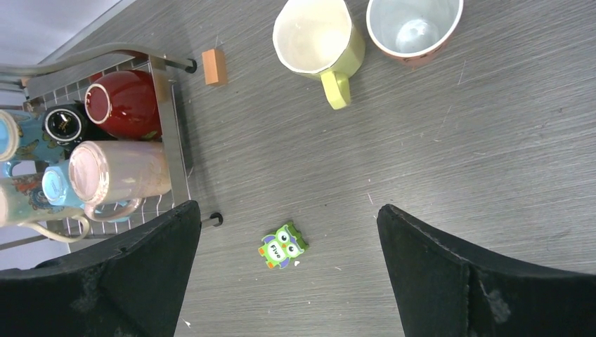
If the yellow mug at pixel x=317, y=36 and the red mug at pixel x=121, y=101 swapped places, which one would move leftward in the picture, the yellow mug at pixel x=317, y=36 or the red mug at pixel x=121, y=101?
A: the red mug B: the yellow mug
B
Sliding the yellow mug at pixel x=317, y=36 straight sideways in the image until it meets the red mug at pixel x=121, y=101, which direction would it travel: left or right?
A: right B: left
B
